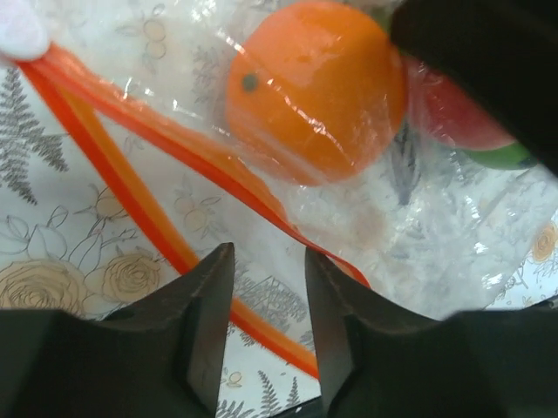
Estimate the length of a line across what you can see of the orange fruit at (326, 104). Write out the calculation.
True size ~ 7.2 cm
Endpoints: (251, 35), (380, 153)
Size in the image = sqrt((380 - 251)**2 + (153 - 35)**2) = 175 px
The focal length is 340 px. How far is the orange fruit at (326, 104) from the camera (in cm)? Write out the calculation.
Distance = focal length * true size / size in the image = 340 * 7.2 / 175 = 14.0 cm
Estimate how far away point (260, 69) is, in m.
0.131
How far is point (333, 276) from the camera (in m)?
0.104
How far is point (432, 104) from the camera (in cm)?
14.1
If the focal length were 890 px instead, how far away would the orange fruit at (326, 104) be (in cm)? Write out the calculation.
Distance = focal length * true size / size in the image = 890 * 7.2 / 175 = 36.6 cm
